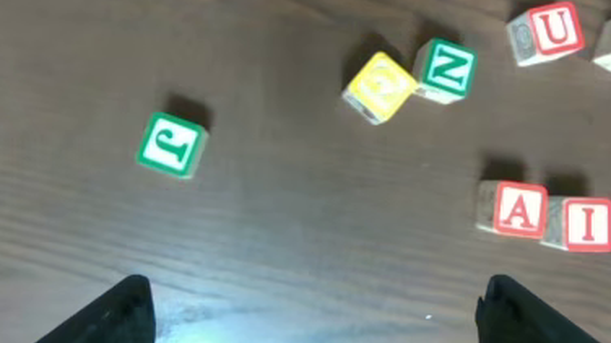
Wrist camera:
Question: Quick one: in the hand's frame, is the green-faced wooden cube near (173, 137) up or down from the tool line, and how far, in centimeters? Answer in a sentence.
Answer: The TCP, moving up or down in the gripper's frame to center on the green-faced wooden cube near (173, 137), needs to go 6.6 centimeters down.

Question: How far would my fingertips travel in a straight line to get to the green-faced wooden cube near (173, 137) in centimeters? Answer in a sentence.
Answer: From the fingertips, the distance to the green-faced wooden cube near (173, 137) comes to 21.4 centimeters.

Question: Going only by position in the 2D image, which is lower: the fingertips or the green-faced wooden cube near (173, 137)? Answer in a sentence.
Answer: The fingertips are lower in the 2D image.

